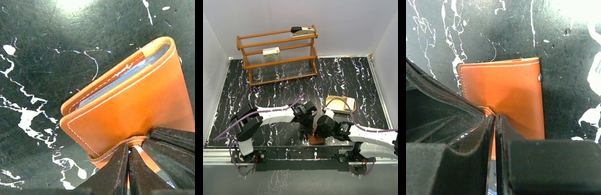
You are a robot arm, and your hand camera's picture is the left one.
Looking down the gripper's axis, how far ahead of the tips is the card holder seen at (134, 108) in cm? 0.8
